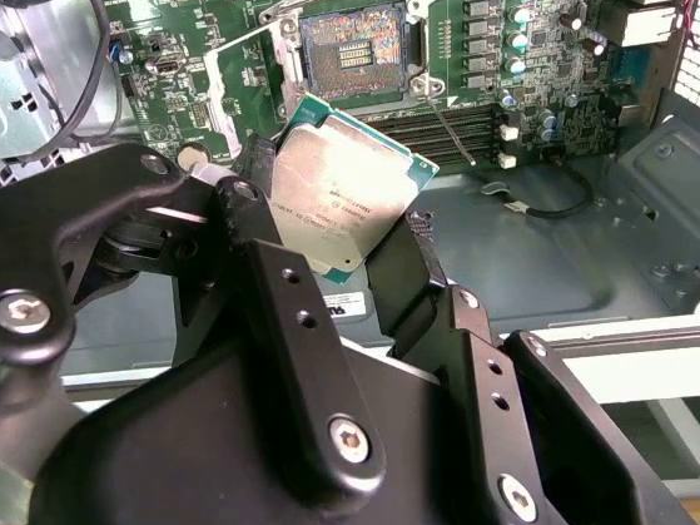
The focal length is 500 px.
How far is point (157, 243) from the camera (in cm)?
10.6
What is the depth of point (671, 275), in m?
0.228
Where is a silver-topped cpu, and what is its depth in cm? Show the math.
Pixel: (338, 198)
Opposite edges: (277, 135), (389, 228)
Span in pixels = √((389 − 277)² + (228 − 135)²) = 146 px
Real span ≈ 4.5 cm
Depth = focal length × real span / span in pixels = 500 × 4.5 / 146 = 15.4 cm
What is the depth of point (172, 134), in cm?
32.4
